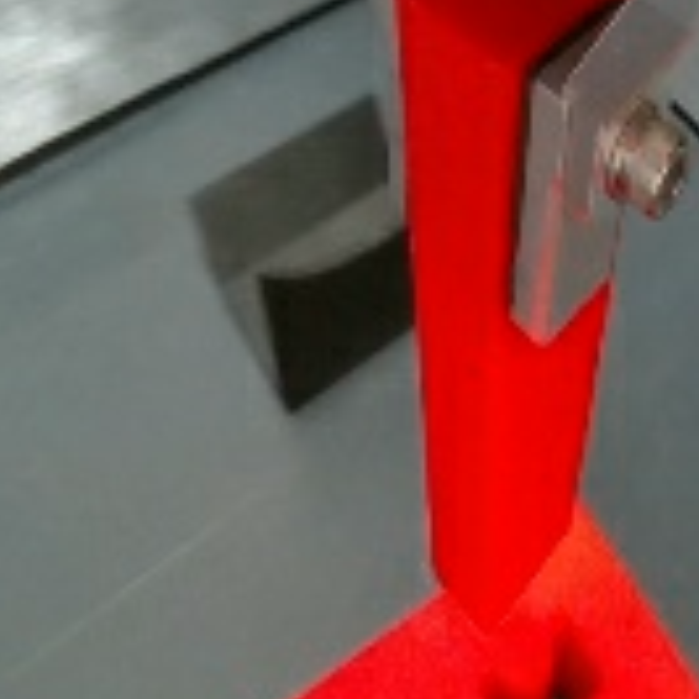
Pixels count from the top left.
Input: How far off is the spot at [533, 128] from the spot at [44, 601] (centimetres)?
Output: 33.3 cm
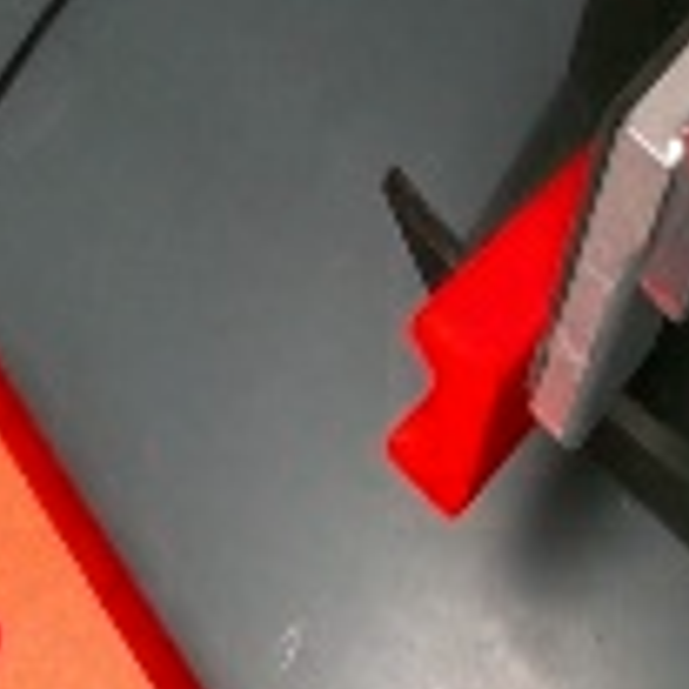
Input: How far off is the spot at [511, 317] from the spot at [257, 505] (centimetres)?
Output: 15.8 cm
